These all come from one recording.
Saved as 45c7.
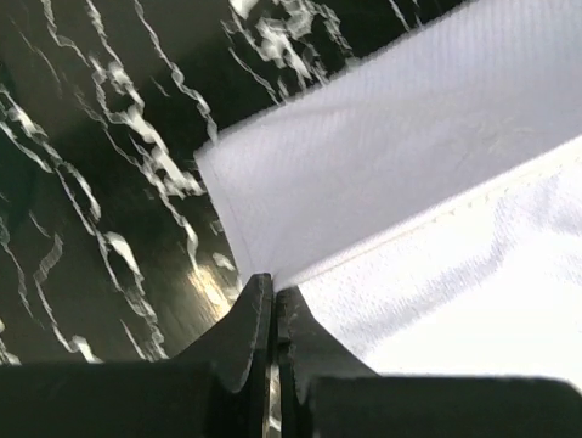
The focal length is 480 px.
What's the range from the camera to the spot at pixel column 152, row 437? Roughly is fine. 30 millimeters
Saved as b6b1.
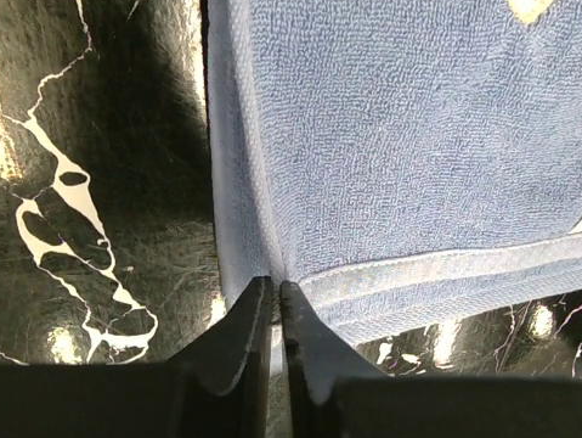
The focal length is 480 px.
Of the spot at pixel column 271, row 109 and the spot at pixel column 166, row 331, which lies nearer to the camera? the spot at pixel column 271, row 109
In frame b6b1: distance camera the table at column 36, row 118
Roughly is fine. 128 millimeters
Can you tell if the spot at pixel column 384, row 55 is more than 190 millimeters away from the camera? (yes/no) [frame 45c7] yes
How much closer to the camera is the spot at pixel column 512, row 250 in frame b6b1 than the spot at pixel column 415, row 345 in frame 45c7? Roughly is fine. 96 millimeters
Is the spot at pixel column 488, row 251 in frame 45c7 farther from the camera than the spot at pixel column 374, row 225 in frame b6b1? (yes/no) yes
